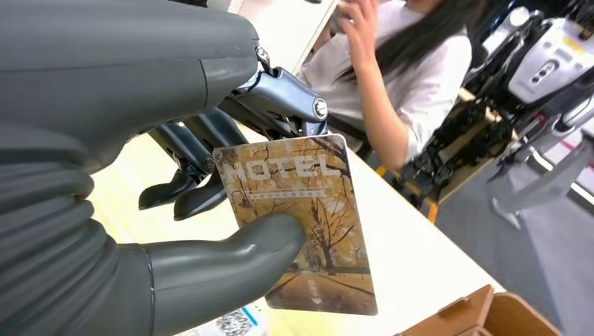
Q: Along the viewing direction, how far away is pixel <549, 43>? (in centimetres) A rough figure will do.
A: 149 centimetres, roughly.
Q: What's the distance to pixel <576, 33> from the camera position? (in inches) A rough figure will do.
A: About 58 inches from the camera.
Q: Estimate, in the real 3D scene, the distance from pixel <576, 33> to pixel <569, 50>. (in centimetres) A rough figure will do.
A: Close to 9 centimetres.
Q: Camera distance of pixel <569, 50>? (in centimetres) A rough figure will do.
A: 146 centimetres, roughly.
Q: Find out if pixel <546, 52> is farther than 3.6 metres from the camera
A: no
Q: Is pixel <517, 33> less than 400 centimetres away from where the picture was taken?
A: yes
